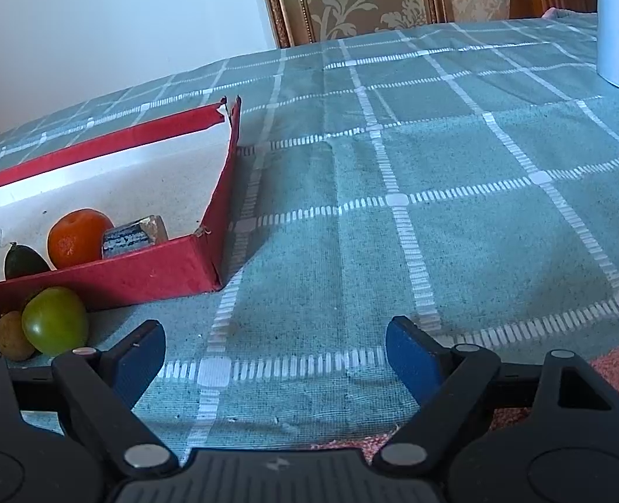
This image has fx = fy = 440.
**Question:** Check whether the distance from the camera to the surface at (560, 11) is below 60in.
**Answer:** Yes.

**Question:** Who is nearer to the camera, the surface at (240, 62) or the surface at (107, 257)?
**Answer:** surface at (107, 257)

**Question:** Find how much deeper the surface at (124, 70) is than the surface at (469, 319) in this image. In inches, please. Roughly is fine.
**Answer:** 26

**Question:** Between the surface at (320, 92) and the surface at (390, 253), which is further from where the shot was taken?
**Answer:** surface at (320, 92)

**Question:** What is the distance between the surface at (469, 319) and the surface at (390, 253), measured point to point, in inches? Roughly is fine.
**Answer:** 2

